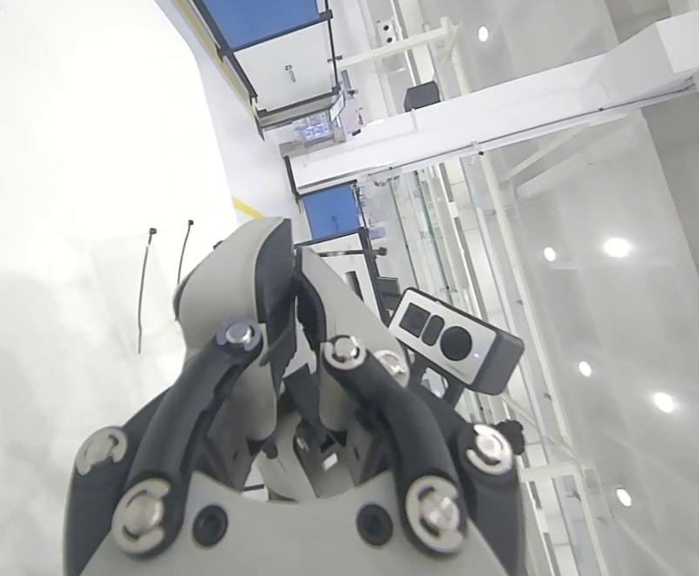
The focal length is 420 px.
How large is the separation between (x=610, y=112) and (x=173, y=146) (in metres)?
3.29

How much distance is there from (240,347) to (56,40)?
0.33 metres

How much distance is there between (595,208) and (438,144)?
4.671ft

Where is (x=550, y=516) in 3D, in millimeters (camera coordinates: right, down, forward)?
(2314, 2652, 5226)

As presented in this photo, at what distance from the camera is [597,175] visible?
3458mm

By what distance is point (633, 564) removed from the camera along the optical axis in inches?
173.96

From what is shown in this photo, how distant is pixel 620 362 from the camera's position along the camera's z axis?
3.87m

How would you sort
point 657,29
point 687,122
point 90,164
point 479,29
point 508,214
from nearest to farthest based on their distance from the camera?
1. point 90,164
2. point 657,29
3. point 687,122
4. point 479,29
5. point 508,214

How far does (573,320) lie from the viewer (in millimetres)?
4300

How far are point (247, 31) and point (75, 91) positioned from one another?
2573 mm

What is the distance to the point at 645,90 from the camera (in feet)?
8.01

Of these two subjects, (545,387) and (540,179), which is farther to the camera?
(545,387)

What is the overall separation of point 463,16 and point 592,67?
2.02 meters

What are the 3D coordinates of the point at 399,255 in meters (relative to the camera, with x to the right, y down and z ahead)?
(0.642, -0.446, 5.332)

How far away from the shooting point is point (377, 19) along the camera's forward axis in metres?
4.38

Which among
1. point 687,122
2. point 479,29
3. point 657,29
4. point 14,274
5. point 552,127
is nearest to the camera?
point 14,274

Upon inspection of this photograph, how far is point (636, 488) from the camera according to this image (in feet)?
13.51

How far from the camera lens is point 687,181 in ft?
9.18

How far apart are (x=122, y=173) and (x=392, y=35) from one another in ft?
16.54

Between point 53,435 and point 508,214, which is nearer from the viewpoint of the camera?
point 53,435

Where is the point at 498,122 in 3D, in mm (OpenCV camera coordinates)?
(1158, -1309, 3140)

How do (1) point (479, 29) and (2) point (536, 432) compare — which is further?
(2) point (536, 432)

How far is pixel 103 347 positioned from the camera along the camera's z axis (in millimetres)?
251
